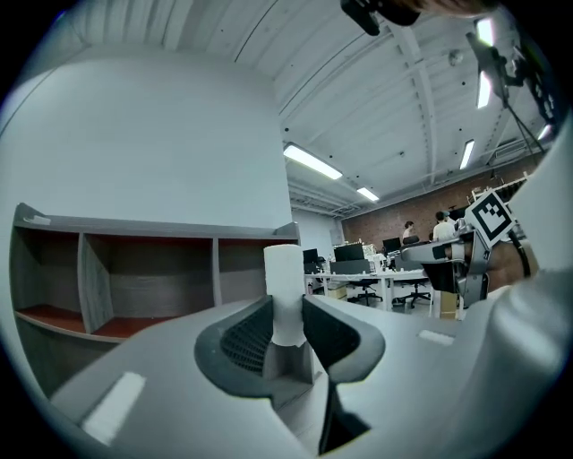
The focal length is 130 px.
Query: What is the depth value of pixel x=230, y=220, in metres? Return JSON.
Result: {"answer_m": 0.43}
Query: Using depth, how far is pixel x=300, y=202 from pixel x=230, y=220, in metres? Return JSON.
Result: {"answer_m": 3.87}
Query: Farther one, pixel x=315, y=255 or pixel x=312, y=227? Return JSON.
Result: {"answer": "pixel x=312, y=227"}
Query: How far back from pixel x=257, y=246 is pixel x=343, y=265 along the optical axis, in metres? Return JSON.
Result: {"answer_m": 1.86}
